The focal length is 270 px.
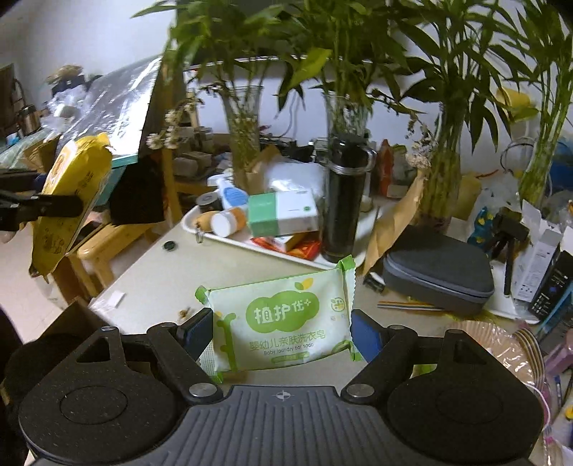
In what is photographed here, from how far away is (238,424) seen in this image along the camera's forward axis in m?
0.046

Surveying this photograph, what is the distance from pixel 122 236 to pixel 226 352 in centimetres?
74.0

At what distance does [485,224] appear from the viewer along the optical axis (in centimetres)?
45.5

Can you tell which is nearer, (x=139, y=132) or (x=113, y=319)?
(x=113, y=319)

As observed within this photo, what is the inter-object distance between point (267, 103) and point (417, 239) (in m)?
0.965

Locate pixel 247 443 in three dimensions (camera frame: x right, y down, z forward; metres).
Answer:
(-0.007, 0.037, 0.041)

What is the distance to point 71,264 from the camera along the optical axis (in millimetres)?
890

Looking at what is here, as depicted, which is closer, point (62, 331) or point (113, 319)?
point (62, 331)

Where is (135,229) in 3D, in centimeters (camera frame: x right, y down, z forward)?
(-46.2, -6.4, 75.6)

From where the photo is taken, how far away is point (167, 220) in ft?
2.892

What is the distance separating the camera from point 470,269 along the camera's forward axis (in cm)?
38.3

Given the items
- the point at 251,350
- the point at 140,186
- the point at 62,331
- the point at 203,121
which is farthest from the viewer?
the point at 203,121

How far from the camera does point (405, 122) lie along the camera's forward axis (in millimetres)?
856

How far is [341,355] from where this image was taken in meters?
0.378

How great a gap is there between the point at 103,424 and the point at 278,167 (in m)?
0.677

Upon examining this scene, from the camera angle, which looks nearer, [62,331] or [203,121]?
[62,331]

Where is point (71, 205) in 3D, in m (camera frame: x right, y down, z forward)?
(-0.180, -0.037, 0.175)

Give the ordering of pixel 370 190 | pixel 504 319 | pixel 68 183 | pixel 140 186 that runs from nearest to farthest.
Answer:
pixel 68 183 → pixel 504 319 → pixel 140 186 → pixel 370 190

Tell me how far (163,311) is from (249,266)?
0.617 feet

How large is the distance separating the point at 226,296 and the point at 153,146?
42.5cm

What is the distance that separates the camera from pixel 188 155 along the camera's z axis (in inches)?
41.95

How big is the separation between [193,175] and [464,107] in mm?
975

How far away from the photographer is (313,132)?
3.555ft
